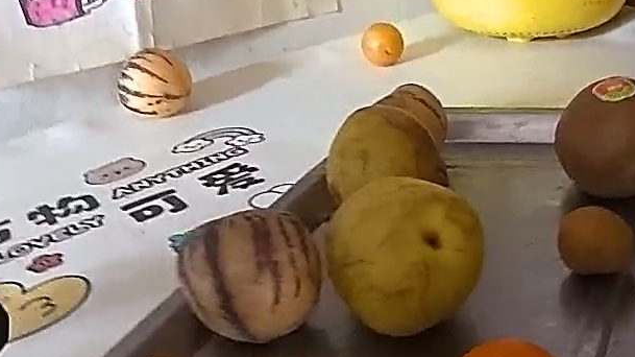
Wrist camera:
Which way does the striped melon slide in the picture if it's pulled away from the small orange at column 382, row 43, right or left?
A. right
B. left
Answer:
B.
Moving the striped melon the greatest distance sideways to touch a side border, which border, left or right, would it touch?
A. right
B. left
Answer:
A.
If this photo were flipped upside down, would the striped fruit at column 249, row 275 appear above the small orange at column 382, row 43?
A. no
B. yes
Answer:
B.
From the camera's view, is it untrue that the striped fruit at column 249, row 275 is not to the right of the yellow pear?
A. no
B. yes
Answer:
A.
If the striped fruit at column 249, row 275 slides left in the image, does the sideways gap between it and the small orange at column 382, row 43 get smaller?
A. no
B. yes
Answer:
A.
